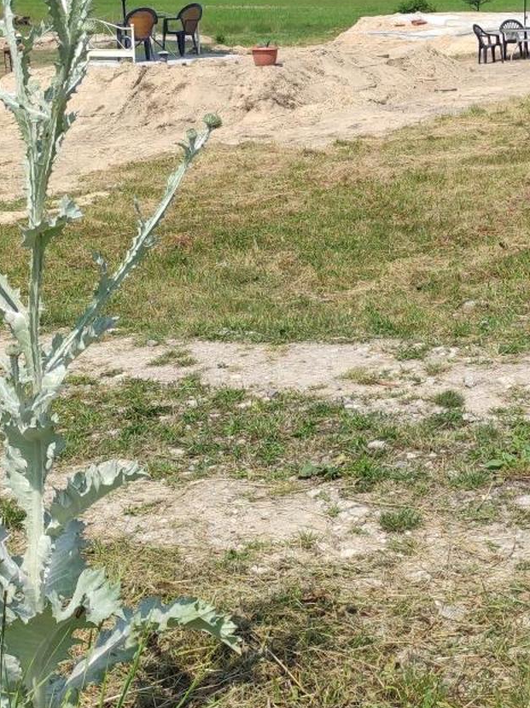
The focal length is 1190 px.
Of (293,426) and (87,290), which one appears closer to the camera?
(293,426)

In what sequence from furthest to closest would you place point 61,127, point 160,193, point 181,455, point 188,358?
point 160,193
point 188,358
point 181,455
point 61,127

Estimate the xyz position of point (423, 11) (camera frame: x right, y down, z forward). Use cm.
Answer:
(594, -1285, 4341)

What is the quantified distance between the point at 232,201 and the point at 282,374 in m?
5.40

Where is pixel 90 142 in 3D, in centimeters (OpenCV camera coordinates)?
(-254, -309, 1736)

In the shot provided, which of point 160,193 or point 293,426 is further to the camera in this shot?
point 160,193

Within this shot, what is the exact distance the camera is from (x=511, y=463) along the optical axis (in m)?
5.07

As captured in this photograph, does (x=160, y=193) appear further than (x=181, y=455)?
Yes

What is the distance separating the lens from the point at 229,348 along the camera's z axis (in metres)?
7.17

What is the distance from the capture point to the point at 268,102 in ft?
58.8

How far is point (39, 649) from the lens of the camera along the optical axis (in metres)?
2.76

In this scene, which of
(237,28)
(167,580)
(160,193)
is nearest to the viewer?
(167,580)

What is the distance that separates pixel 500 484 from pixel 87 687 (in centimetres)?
223

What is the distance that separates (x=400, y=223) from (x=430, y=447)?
5.25 m

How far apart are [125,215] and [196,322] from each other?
4.15 m

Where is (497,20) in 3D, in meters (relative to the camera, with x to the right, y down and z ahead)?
(7.73, -11.07, 38.37)

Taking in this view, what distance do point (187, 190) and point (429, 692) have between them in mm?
9517

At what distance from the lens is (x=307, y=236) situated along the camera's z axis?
10118 mm

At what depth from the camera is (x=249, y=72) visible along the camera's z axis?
18.7 metres

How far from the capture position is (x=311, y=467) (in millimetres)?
5209

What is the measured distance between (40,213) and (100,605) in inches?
34.8

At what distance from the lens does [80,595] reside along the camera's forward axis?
9.36 feet

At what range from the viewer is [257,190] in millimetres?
12207
